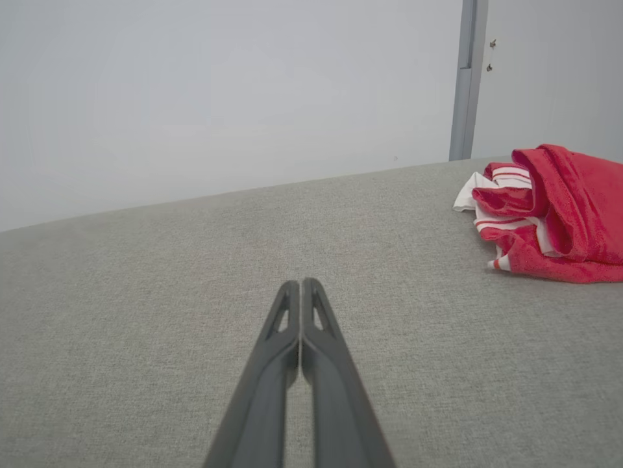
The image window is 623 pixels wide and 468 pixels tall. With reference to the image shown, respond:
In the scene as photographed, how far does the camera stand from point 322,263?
0.958 ft

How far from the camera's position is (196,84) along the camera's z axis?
22.03 inches

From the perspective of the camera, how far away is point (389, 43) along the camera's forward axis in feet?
1.799

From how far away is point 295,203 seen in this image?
40.4cm

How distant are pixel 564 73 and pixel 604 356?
26.05 inches

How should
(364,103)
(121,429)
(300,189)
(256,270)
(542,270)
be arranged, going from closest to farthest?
(121,429), (542,270), (256,270), (300,189), (364,103)

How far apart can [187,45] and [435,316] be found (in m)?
0.563

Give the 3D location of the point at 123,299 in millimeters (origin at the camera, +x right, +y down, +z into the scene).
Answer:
(-172, 60, 285)

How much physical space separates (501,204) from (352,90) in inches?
14.64

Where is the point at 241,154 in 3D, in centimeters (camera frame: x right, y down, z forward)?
(-13.9, -15.8, 63.1)

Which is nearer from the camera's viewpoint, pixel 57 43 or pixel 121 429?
pixel 121 429

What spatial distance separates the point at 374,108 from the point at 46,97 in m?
0.605

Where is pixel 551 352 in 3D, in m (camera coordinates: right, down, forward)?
(0.147, 0.073, 0.203)

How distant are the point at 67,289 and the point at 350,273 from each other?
0.931 feet

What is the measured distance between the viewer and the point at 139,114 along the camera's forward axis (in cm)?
57.9

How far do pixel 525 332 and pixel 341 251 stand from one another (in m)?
0.150

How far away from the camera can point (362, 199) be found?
0.387 meters

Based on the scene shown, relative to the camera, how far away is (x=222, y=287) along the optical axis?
28.2 centimetres

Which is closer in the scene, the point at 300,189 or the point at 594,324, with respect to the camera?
the point at 594,324

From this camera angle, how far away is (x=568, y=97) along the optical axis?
65.7 centimetres

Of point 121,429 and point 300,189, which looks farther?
point 300,189

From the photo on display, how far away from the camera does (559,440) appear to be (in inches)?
6.57

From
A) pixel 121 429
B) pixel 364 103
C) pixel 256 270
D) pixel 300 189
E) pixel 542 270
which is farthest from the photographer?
pixel 364 103
